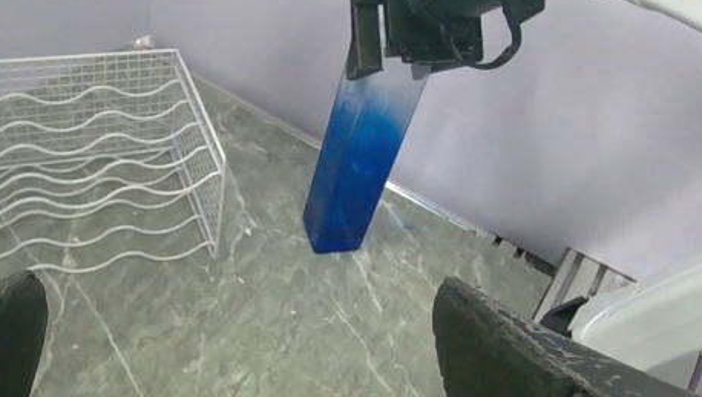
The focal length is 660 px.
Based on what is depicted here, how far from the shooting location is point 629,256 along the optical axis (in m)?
0.853

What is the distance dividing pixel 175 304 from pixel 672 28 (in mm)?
569

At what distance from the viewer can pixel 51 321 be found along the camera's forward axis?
0.617 m

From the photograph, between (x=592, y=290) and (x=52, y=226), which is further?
(x=592, y=290)

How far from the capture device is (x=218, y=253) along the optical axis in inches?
28.92

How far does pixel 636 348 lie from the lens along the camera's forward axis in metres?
0.516

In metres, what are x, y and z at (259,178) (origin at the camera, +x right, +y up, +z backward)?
(-0.119, 0.025, -0.844)

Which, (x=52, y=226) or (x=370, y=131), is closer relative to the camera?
(x=370, y=131)

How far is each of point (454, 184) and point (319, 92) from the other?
0.227 metres

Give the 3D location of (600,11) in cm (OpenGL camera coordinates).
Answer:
(25.2, 19.2, -71.8)

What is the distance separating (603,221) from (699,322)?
368mm

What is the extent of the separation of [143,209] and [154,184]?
4.2cm

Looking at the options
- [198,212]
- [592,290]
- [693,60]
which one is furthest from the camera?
[592,290]

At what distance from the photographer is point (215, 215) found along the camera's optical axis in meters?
0.768

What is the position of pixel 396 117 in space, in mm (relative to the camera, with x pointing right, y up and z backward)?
(41, 78, -650)

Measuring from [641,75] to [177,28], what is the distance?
2.147 feet

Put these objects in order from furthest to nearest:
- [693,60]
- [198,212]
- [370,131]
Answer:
[198,212]
[693,60]
[370,131]

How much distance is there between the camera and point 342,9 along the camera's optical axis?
85.9cm

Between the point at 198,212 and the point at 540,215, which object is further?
the point at 540,215

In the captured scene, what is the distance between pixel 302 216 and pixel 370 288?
0.128 metres

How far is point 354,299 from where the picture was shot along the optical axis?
0.733m

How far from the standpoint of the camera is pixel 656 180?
783 millimetres

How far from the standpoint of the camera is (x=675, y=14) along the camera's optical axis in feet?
1.323
